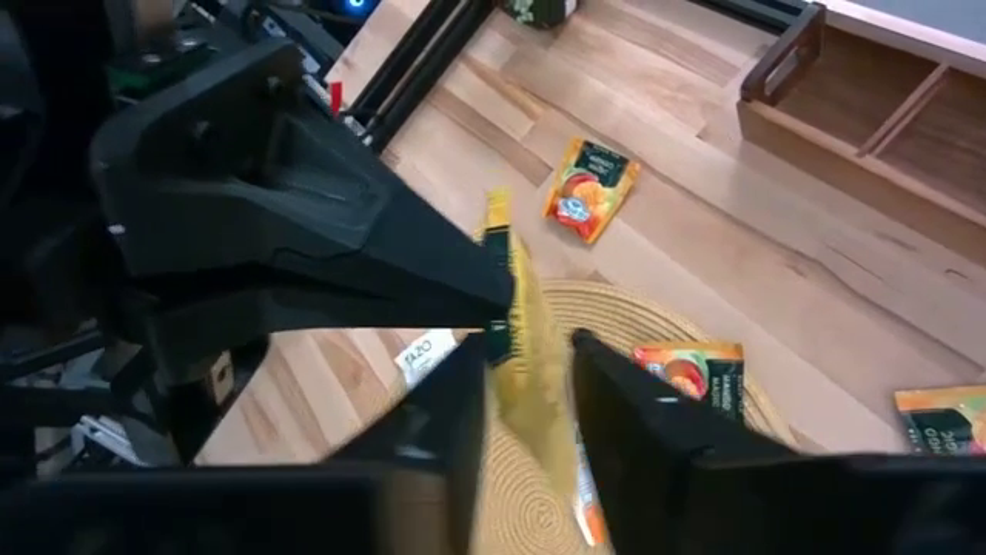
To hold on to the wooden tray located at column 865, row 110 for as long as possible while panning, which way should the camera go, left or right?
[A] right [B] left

A

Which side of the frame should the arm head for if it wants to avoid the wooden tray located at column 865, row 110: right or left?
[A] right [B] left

B

